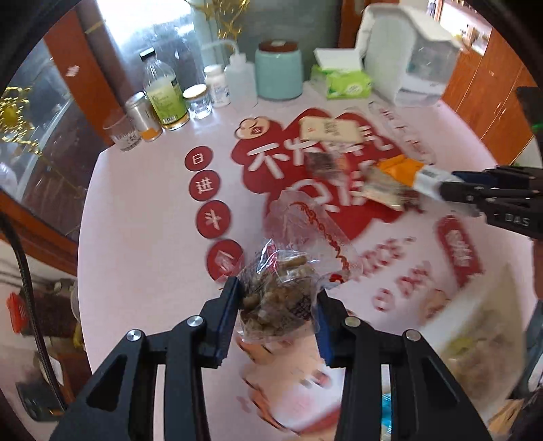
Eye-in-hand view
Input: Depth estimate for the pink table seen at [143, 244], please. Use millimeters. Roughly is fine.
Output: 285
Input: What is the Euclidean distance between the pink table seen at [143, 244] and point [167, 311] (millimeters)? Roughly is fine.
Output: 114
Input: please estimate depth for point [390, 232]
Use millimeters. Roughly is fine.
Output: 275
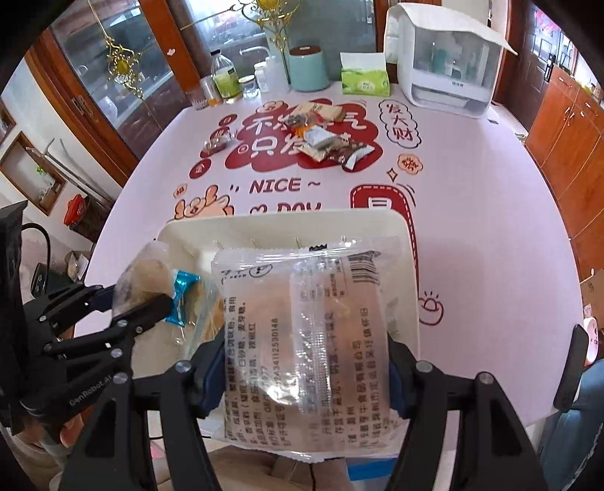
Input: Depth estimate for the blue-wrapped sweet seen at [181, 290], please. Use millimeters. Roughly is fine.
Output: 269
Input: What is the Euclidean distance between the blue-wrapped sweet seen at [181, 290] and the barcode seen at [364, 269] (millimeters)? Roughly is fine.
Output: 254
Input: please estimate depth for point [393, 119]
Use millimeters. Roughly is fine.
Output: 431
